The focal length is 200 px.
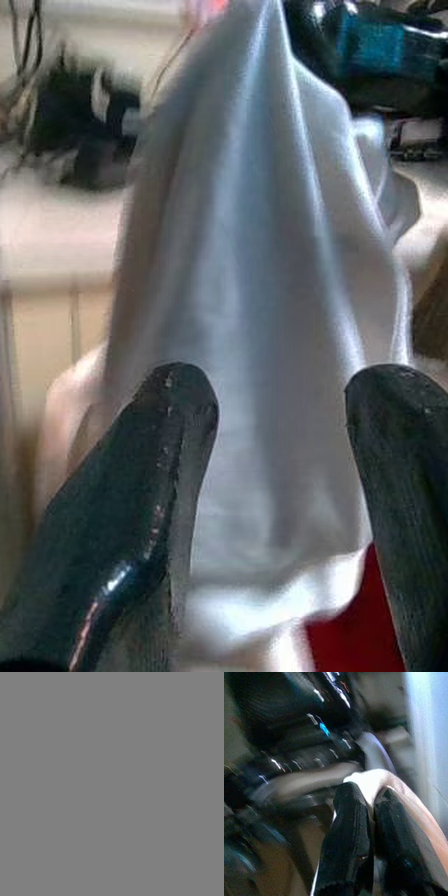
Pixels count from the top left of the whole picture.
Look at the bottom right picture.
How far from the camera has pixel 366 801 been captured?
8.0 centimetres

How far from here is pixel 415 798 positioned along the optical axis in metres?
0.10

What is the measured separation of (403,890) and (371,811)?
2.9 centimetres

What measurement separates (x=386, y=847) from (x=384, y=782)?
38 millimetres

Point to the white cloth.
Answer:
[410, 808]

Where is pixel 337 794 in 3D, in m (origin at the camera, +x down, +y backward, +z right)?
(0.004, -0.084, 0.001)

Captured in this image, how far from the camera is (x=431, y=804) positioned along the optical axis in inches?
13.08

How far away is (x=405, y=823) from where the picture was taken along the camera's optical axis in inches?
2.53

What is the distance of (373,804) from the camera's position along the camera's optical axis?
7.7cm

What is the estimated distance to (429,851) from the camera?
0.195 feet

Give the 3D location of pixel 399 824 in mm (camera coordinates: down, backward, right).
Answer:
(13, -63, 21)

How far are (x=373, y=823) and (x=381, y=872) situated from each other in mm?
17

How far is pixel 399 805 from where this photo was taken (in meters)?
0.07

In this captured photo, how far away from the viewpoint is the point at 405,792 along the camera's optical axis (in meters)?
0.10
